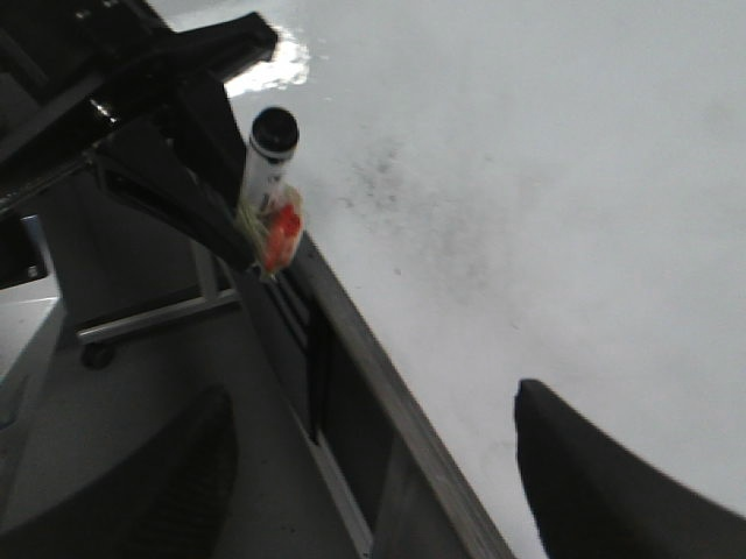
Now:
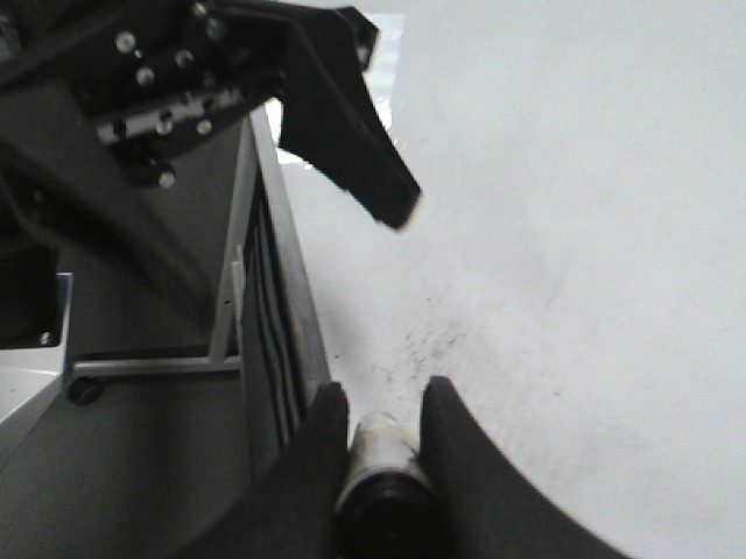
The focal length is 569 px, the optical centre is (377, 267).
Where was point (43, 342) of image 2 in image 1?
[33, 275]
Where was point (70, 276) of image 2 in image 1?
[35, 219]
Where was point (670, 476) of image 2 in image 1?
[588, 185]
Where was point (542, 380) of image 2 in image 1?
[474, 153]
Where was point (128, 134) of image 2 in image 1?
moved
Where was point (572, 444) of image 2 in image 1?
[508, 192]
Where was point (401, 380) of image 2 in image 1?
[360, 201]
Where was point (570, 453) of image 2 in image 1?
[507, 200]
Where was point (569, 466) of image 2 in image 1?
[508, 210]
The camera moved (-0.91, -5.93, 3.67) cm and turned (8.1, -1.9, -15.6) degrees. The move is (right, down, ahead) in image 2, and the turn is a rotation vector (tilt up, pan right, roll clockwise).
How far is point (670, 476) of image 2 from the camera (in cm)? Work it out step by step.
Same point in image 1: (588, 185)
Lens distortion: small
With the camera's turn undone = (588, 185) rotated by (-8.1, 1.9, 15.6) degrees = (612, 327)
Disparity in y = 327 − 476 = -149 px
Pixels from centre = 327 − 267 = 60 px
Depth = (focal length × move down − pixels from centre × move ahead) / disparity = (569 × (-5.93) − 60 × 3.67) / (-149) = (-3374.17 − 220.2) / (-149) = -3594.37 / (-149) = 24.1 cm
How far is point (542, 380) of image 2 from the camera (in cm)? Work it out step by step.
Same point in image 1: (474, 153)
Lens distortion: small
With the camera's turn undone = (474, 153) rotated by (-8.1, 1.9, 15.6) degrees = (508, 266)
Disparity in y = 266 − 380 = -114 px
Pixels from centre = 266 − 267 = -1 px
Depth = (focal length × move down − pixels from centre × move ahead) / disparity = (569 × (-5.93) − (-1) × 3.67) / (-114) = (-3374.17 − (-3.67)) / (-114) = -3370.5 / (-114) = 29.6 cm
